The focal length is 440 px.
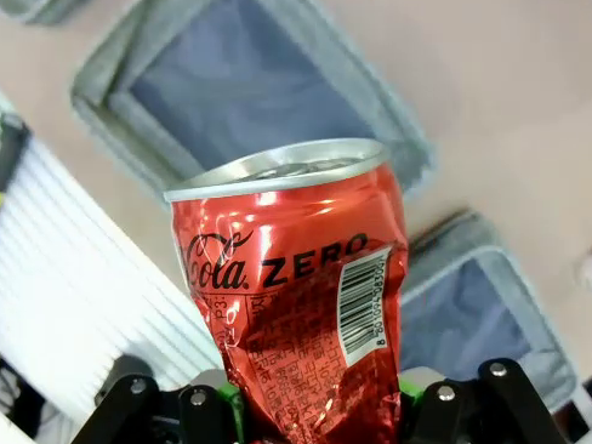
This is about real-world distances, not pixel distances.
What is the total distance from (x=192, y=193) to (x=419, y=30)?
14.93 inches

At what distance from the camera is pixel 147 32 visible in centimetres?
39.0

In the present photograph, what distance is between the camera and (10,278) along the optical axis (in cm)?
66.0

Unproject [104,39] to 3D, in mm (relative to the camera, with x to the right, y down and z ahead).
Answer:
(-184, -178, 378)

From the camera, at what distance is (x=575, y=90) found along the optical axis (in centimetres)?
41.2

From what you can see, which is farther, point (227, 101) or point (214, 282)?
point (227, 101)

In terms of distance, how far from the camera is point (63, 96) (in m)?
0.42

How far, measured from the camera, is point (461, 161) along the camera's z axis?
0.45m

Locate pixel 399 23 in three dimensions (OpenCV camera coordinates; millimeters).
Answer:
(102, -193, 396)

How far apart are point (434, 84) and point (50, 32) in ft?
1.33

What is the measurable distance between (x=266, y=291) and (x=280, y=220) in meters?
0.02

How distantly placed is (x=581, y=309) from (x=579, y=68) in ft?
1.05

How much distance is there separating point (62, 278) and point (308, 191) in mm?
692

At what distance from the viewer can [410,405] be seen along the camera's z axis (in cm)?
10.6

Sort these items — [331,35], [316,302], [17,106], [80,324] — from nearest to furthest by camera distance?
[316,302]
[331,35]
[17,106]
[80,324]

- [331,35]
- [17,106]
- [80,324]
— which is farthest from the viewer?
[80,324]

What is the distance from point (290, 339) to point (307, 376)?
11mm

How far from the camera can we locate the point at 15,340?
712 mm

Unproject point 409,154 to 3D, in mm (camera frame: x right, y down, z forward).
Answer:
(103, -61, 394)

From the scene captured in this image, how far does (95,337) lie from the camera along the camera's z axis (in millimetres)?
701

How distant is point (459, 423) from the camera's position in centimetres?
9.7

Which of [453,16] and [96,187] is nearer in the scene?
[453,16]

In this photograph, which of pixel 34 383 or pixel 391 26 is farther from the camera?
pixel 34 383
